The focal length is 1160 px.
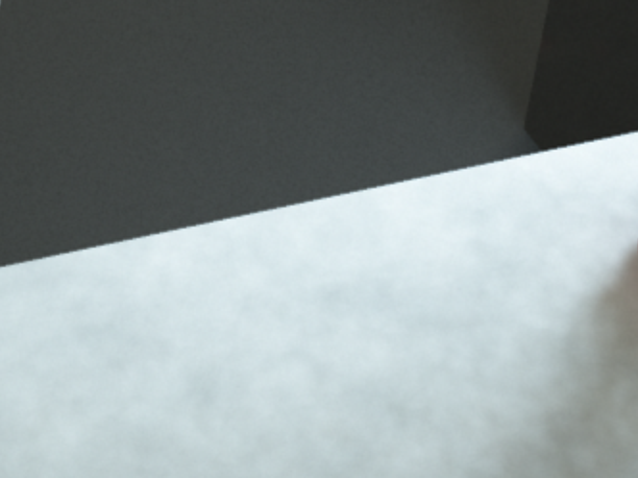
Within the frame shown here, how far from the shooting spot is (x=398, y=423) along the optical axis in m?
0.74

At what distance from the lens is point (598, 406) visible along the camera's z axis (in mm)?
761

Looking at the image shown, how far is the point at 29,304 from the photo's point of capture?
2.638 ft

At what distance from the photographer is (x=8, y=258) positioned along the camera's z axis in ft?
6.52
